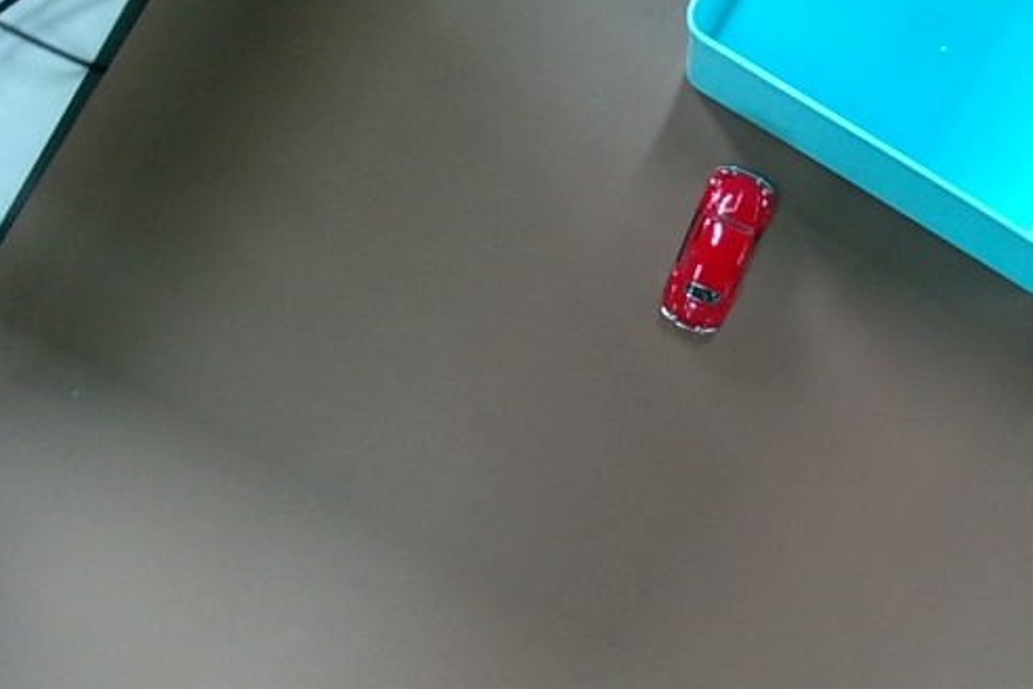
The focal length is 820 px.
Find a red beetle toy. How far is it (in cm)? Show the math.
Position in the image: (735, 206)
Edges: (683, 328), (750, 172)
Size in the image = √((750 - 683)² + (328 - 172)²) = 170 px
Physical size ≈ 11.3 cm
Distance = focal length · physical size / size in the image = 820 · 11.3 / 170 = 54.5 cm
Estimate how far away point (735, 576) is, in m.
0.587
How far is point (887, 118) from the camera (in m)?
0.563
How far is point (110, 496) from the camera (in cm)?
54.6
